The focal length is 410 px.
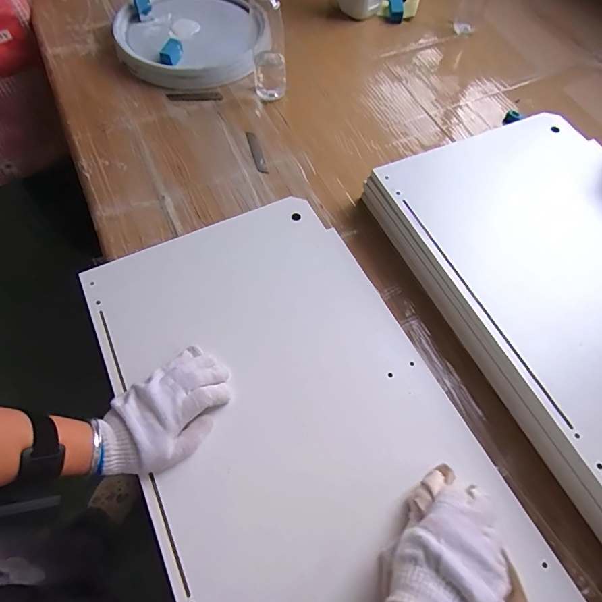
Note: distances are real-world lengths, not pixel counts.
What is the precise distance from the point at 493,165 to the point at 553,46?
26.45 inches

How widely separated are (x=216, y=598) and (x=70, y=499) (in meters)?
0.93

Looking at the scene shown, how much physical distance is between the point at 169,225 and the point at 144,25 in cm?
47.9

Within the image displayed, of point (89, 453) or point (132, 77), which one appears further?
point (132, 77)

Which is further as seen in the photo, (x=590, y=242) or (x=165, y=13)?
(x=165, y=13)

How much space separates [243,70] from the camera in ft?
2.58

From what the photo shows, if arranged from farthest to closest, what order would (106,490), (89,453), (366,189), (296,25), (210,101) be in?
(106,490), (296,25), (210,101), (366,189), (89,453)

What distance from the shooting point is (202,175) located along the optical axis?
2.164 ft

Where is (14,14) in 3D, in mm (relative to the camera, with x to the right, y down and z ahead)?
(-564, -564, 808)

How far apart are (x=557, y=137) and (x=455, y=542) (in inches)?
24.13

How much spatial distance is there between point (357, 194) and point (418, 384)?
0.33 m

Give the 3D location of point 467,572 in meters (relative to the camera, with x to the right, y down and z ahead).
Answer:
(0.137, 0.224, 0.339)

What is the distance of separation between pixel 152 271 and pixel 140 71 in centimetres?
42.4

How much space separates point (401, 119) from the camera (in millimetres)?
753

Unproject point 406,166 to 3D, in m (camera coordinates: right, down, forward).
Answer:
(0.156, -0.199, 0.607)

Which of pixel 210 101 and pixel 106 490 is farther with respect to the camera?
pixel 106 490

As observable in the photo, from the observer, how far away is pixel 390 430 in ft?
1.57

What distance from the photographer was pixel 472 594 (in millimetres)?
329

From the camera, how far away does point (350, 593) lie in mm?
397

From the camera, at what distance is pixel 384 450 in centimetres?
46.8

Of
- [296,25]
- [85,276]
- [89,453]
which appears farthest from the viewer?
[296,25]

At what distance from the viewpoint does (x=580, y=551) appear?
0.44 meters

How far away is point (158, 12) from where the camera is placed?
821 mm
